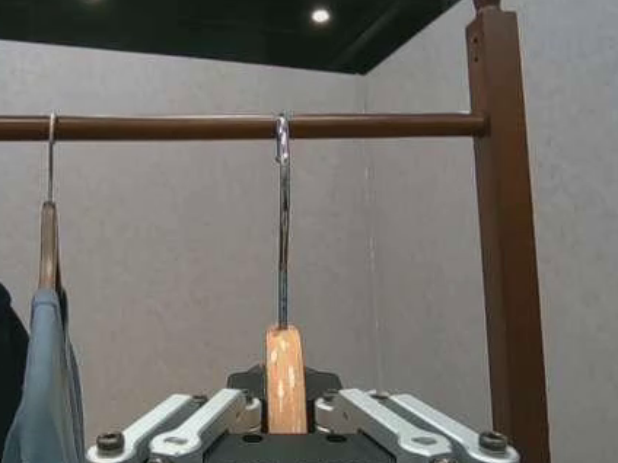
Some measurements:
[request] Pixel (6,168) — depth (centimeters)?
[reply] 193.3 centimeters.
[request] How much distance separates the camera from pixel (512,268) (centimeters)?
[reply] I'd say 55.2 centimeters.
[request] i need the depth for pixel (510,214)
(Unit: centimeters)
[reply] I'd estimate 55.4 centimeters.
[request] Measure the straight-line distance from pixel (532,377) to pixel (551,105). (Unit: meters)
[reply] 1.102 meters or so.
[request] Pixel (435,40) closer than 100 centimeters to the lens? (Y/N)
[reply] N
